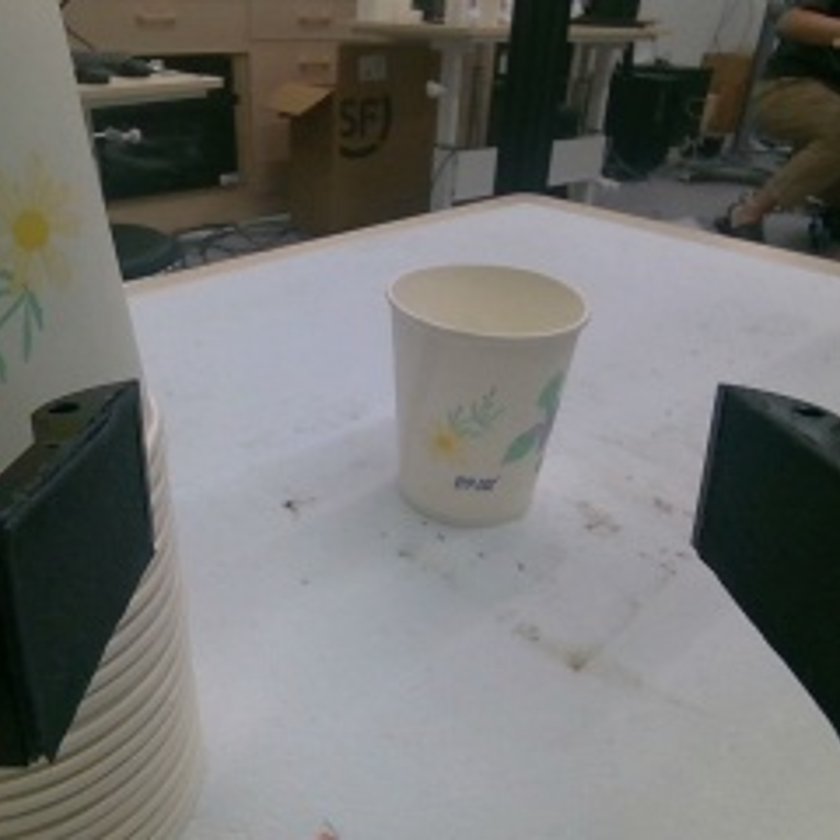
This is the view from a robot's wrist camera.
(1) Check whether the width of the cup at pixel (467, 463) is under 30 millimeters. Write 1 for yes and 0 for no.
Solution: 0
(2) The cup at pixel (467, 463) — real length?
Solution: ~99 millimeters
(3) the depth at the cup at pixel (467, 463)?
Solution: ~267 millimeters
